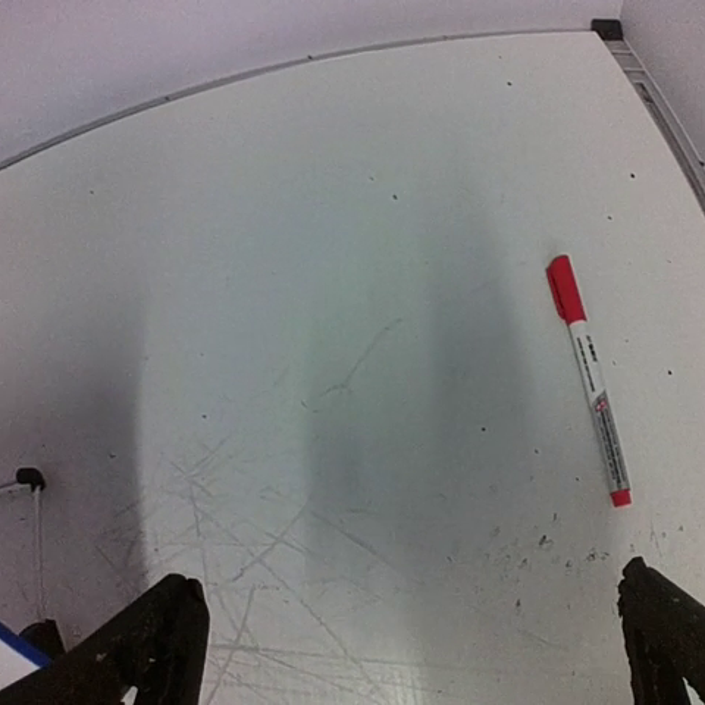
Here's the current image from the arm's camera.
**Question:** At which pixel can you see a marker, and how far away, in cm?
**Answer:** (591,387), 25.6 cm

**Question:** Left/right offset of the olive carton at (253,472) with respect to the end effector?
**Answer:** not in the image

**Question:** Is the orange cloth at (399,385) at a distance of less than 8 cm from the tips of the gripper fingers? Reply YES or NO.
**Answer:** not visible

